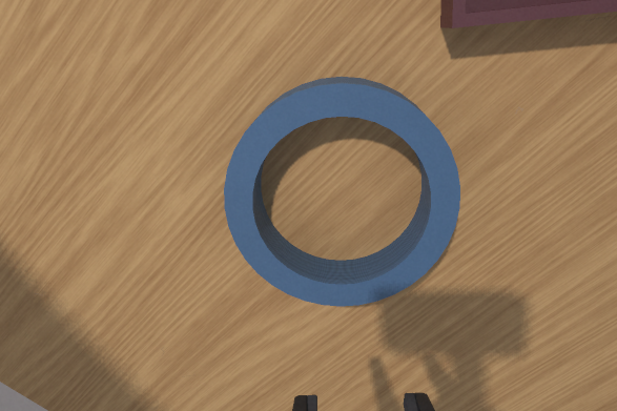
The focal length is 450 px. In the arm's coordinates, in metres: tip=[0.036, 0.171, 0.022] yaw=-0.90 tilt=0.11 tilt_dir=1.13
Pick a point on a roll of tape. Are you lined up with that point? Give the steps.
Roll of tape: at (344, 273)
Spot straight below the gripper: (349, 215)
Offset right in the image ≈ -0.002 m
Offset up in the image ≈ -0.024 m
Image right, in the arm's axes = (cos(yaw), sin(yaw)) = (cos(-0.90), sin(-0.90)) = (0.622, -0.783)
Image up, in the arm's axes = (-sin(yaw), cos(yaw)) = (0.783, 0.622)
Move = offset right × image right + offset up × image up = -0.002 × (0.622, -0.783) + (-0.024) × (0.783, 0.622) = (-0.020, -0.013) m
Target = tip + move = (0.036, 0.171) + (-0.020, -0.013) = (0.016, 0.158) m
Distance to move = √((-0.020)² + (-0.013)²) = 0.024 m
Lined up (within 0.02 m)? 0.024 ≥ 0.02, so no
